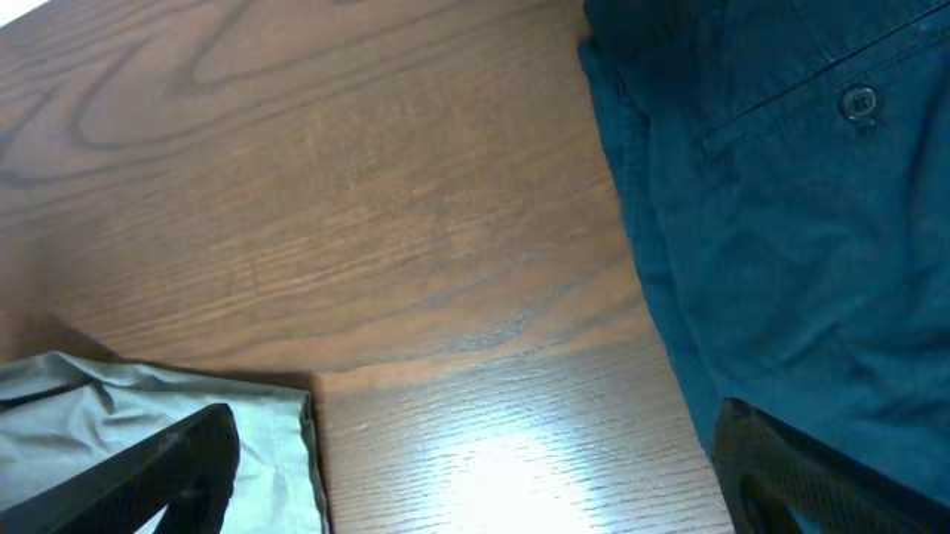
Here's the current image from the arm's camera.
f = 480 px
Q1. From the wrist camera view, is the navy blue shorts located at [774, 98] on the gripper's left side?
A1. Nope.

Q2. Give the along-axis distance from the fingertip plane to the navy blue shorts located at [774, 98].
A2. Looks like 17.2 cm.

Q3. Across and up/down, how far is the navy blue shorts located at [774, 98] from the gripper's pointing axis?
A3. The gripper should go 14.5 cm to the right and 4.9 cm up.

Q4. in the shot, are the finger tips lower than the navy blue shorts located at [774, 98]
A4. Yep.

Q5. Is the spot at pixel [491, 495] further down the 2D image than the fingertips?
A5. Yep.

